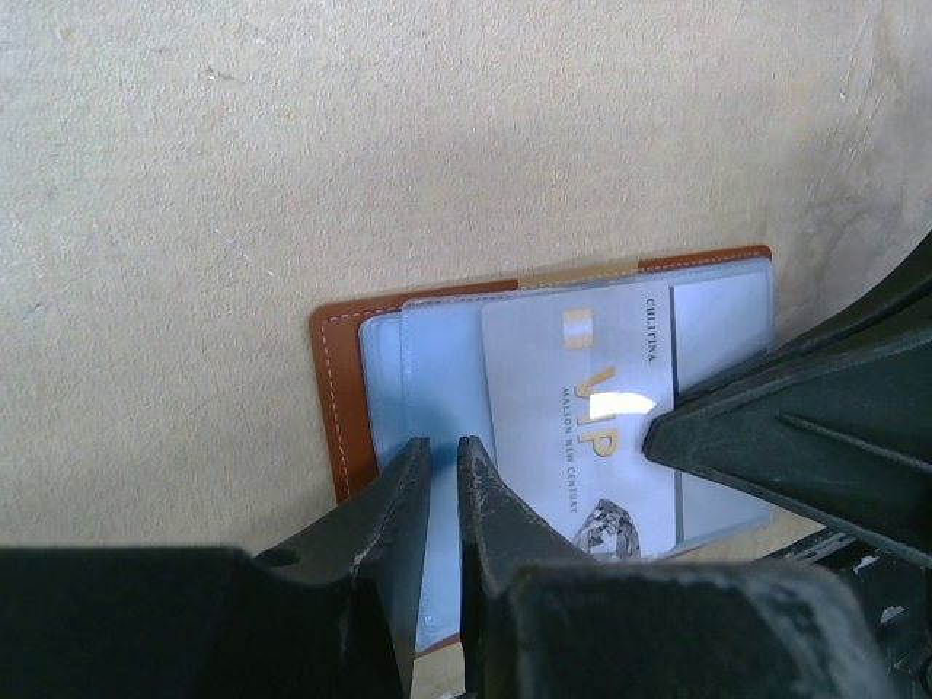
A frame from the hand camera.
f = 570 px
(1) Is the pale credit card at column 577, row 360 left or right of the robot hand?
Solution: right
